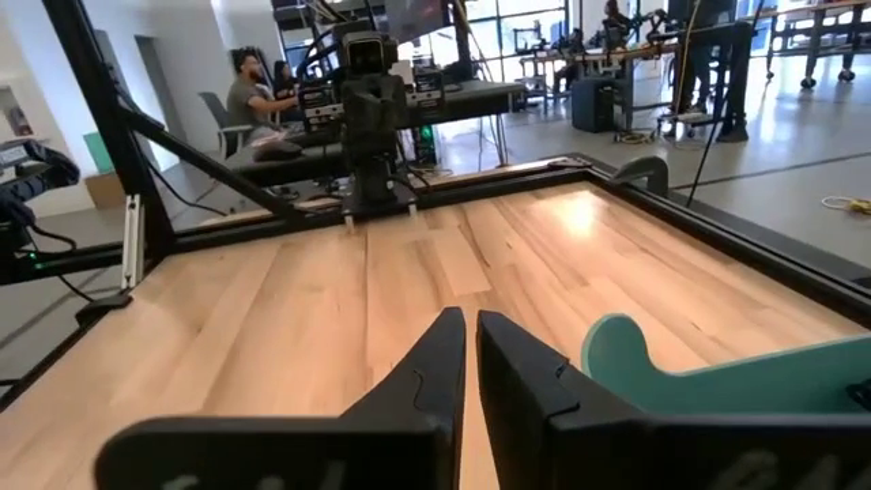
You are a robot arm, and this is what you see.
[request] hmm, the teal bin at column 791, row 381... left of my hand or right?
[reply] right
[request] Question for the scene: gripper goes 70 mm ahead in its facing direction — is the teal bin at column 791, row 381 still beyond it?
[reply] yes
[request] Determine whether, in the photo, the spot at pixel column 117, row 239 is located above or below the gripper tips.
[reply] above
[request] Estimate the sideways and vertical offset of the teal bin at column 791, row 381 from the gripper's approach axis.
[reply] 181 mm to the right, 94 mm down
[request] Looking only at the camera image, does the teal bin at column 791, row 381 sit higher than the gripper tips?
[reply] no
